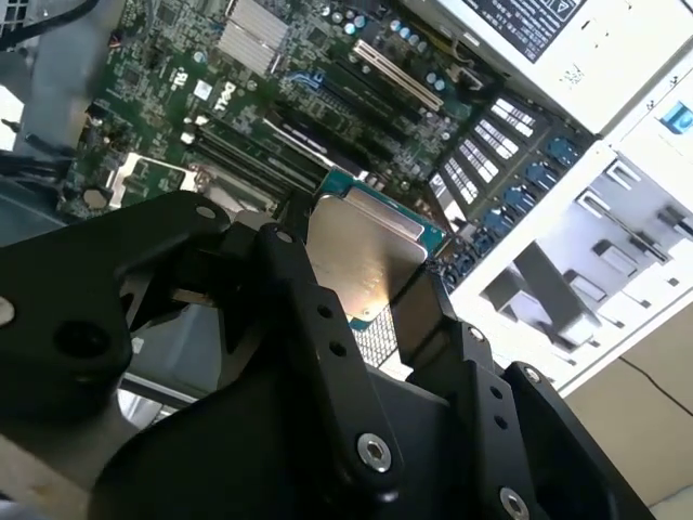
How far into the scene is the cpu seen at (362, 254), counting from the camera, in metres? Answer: I'd say 0.141 metres.
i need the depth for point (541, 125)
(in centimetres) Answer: Roughly 28.7 centimetres.
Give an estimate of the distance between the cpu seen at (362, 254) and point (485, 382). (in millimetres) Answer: Best guess: 61 millimetres.
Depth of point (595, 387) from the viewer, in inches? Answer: Estimated at 73.1 inches.
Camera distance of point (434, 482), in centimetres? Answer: About 7.0 centimetres.
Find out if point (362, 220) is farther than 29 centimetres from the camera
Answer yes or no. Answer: no
